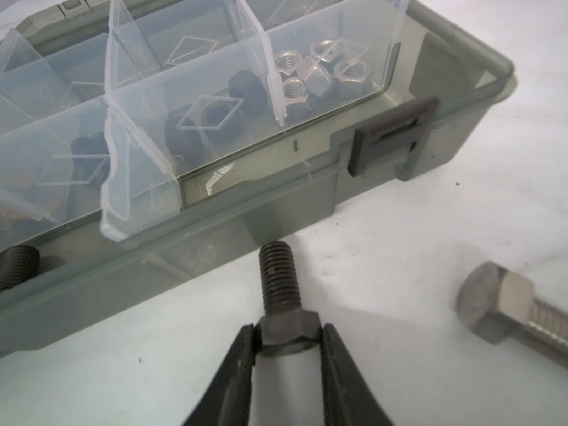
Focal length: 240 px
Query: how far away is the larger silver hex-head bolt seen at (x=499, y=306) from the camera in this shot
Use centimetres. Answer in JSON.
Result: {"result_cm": 7.6}
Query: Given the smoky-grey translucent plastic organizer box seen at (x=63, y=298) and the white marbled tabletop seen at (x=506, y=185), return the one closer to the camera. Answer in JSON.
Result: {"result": "smoky-grey translucent plastic organizer box"}
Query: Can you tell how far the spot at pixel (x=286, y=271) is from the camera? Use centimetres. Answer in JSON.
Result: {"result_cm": 10.4}
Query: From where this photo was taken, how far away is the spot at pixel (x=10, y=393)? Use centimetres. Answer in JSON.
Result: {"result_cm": 11.4}
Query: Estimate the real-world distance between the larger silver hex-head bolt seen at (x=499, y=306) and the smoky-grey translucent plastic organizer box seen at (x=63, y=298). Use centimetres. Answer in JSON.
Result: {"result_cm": 14.8}
